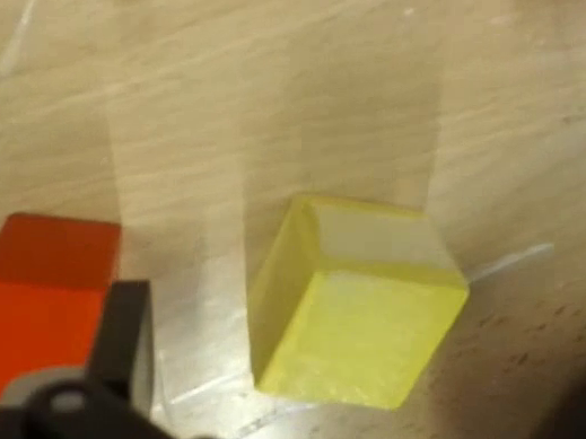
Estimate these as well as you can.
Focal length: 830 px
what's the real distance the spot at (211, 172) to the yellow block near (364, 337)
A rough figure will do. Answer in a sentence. The spot at (211, 172) and the yellow block near (364, 337) are 6 cm apart.
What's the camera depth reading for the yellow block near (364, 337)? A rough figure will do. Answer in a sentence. In this image, the depth of the yellow block near (364, 337) is roughly 17 cm.
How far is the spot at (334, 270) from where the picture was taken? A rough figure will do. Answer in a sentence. The scene depth at the spot at (334, 270) is 17 cm.
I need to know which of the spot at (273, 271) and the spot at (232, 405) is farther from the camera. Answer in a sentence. Between the spot at (273, 271) and the spot at (232, 405), the more distant from the lens is the spot at (232, 405).
